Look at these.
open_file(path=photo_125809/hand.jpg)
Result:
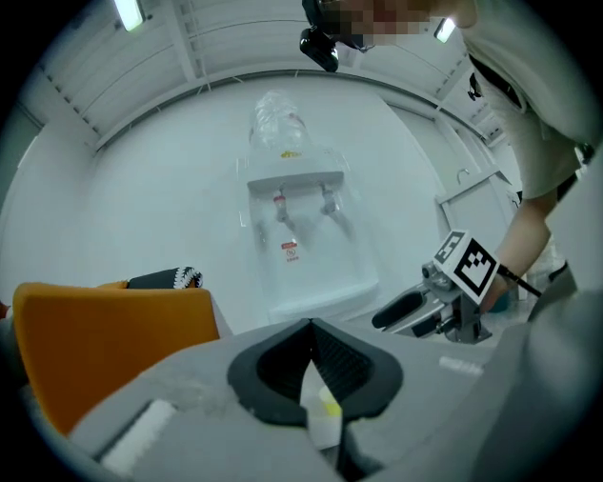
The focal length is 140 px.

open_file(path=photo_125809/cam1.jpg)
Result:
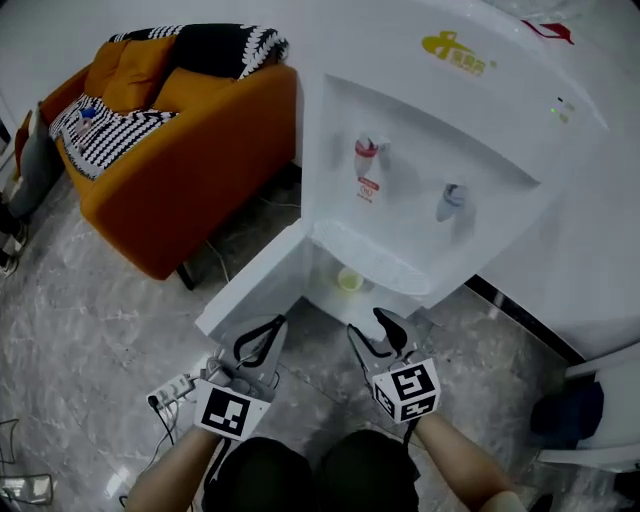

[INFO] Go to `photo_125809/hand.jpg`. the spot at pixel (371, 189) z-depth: 77.0 cm
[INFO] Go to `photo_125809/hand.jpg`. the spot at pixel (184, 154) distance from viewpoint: 78.6 cm
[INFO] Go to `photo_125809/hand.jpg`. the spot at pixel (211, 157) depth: 77.9 cm
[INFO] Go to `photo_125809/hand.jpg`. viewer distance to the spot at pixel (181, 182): 73.1 cm
